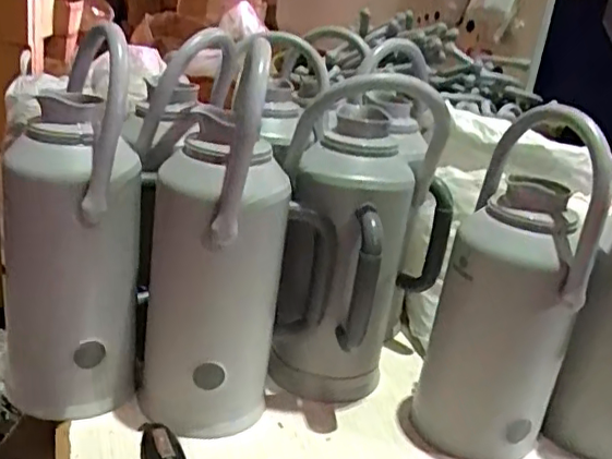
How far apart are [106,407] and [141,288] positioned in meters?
0.162

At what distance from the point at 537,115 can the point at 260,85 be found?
0.313 m

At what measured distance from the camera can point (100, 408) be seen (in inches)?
30.87

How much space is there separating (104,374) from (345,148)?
0.407 meters

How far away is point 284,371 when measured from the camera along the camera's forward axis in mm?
860

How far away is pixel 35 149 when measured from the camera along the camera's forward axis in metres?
0.671

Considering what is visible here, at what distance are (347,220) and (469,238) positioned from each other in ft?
0.479

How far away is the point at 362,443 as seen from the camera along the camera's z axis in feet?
2.691

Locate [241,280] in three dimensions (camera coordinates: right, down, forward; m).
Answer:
(-0.075, 0.060, 0.738)

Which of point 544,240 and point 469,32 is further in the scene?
point 469,32

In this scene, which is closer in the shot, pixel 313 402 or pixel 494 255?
pixel 494 255

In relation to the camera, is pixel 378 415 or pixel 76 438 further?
pixel 378 415

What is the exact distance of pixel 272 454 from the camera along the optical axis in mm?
748

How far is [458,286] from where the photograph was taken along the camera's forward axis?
0.792 m

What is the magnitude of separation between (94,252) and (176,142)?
0.578ft

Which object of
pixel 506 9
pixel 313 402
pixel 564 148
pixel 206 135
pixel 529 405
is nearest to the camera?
pixel 206 135

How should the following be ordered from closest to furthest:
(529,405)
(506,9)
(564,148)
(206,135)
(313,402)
(206,135) → (529,405) → (313,402) → (564,148) → (506,9)

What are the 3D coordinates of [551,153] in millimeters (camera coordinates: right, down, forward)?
(359, -112, 960)

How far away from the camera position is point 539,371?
2.534 ft

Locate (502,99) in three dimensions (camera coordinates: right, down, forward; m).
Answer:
(0.443, -0.294, 1.476)

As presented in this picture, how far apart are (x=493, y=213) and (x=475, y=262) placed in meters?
0.061

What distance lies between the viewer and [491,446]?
79.7 cm

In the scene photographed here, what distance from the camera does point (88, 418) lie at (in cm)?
78.2
